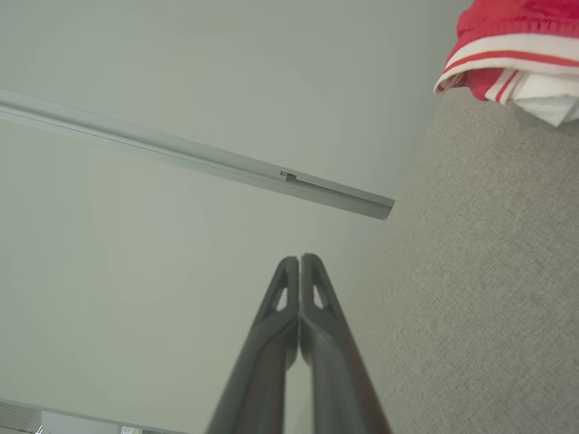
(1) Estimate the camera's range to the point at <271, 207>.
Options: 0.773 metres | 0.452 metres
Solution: 0.773 metres
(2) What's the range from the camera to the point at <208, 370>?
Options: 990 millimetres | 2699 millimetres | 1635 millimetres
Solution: 990 millimetres
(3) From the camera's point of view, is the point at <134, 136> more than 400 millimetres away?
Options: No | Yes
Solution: Yes
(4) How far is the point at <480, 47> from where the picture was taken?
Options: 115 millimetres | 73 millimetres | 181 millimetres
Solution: 181 millimetres
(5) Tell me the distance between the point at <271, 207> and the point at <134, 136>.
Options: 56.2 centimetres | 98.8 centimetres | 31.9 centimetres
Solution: 31.9 centimetres
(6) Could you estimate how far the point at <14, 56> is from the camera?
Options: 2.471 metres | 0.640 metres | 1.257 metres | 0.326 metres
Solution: 0.640 metres
